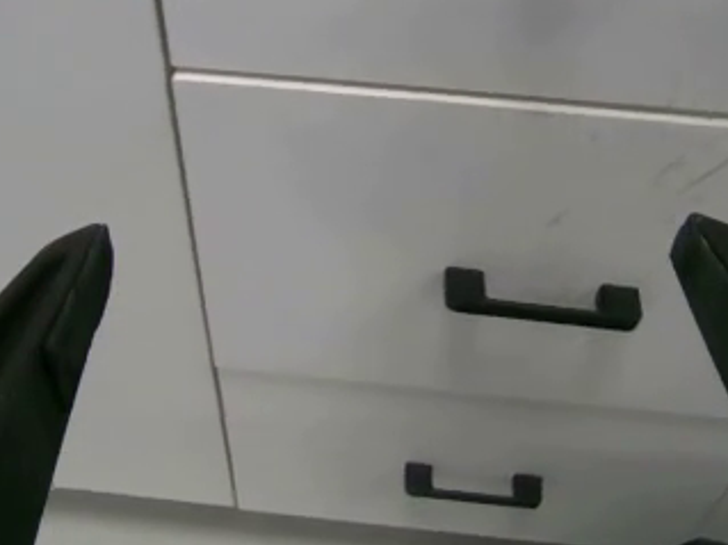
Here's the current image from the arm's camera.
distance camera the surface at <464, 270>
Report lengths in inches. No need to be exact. around 16 inches
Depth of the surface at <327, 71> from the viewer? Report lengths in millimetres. around 318 millimetres
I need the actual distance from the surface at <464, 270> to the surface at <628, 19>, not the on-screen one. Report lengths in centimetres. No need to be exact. around 15 centimetres
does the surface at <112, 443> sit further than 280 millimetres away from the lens yes
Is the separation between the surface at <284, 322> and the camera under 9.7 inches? no
